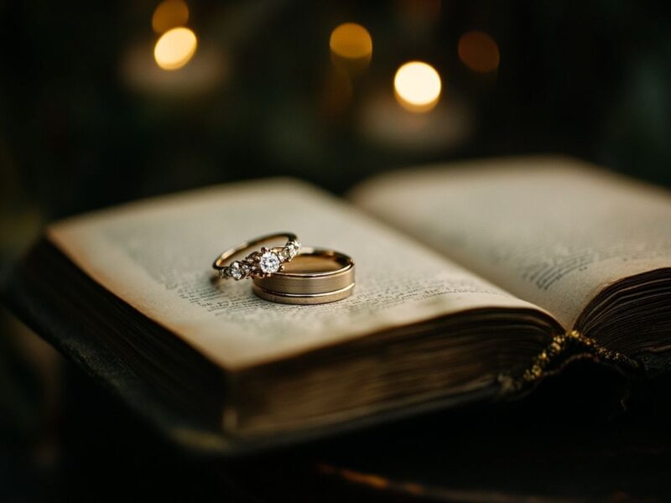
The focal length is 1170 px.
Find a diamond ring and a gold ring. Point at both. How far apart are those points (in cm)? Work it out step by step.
Diamond ring: pixel (257, 257), depth ≈ 24.5 cm
Gold ring: pixel (303, 297), depth ≈ 24.1 cm
Offset in the image plane ≈ 1.3 cm
Depth offset = 24.5 - 24.1 = 0.4 cm
Total distance = √(offset in the image plane² + depth offset²) = √(1.3² + 0.4²) = 1.4 cm
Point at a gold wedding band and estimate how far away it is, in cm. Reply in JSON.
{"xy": [309, 278], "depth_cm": 24.0}
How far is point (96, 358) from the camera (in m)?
0.245
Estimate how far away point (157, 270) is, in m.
0.259
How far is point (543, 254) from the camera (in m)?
0.269
